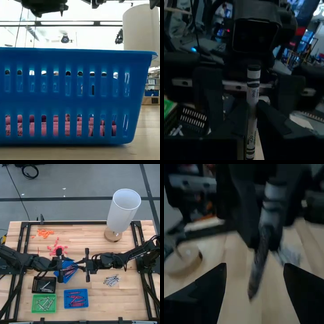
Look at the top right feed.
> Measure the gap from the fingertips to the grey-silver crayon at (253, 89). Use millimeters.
19
